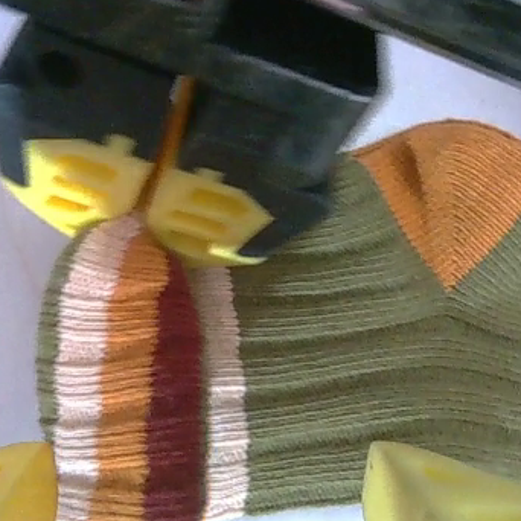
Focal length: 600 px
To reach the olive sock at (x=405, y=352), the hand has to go right.
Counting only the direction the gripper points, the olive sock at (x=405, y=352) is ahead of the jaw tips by 5.1 centimetres.
